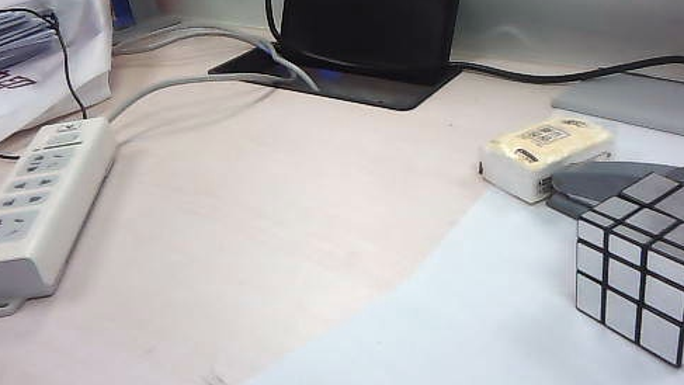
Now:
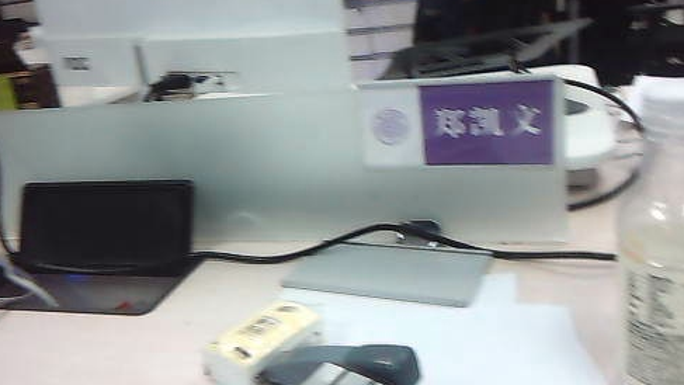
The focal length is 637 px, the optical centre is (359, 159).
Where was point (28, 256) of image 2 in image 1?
[291, 43]
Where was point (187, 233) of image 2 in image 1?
[448, 41]
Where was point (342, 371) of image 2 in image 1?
[674, 184]
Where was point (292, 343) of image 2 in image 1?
[582, 157]
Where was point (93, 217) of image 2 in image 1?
[354, 12]
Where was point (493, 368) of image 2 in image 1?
out of view
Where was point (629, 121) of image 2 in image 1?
out of view
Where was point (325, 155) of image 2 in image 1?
out of view
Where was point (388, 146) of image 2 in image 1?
out of view
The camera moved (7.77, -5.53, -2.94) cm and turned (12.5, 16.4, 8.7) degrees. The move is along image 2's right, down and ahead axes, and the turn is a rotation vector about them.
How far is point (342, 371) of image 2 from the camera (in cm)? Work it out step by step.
Same point in image 1: (674, 184)
Lens distortion: small
With the camera's turn undone = (674, 184) rotated by (-12.5, -16.4, -8.7) degrees = (485, 286)
Disparity in x = 485 - 342 = 143 px
Pixels from centre = 485 - 359 = 126 px
Depth = (focal length * move right - pixels from centre * move ahead) / disparity = (637 * 7.77 - 126 * (-2.94)) / 143 = (4949.49 - (-370.44)) / 143 = 5319.93 / 143 = 37.2 cm
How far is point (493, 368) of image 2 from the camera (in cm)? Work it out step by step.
Same point in image 1: out of view, so can't triangulate
Depth ~ 45.3 cm
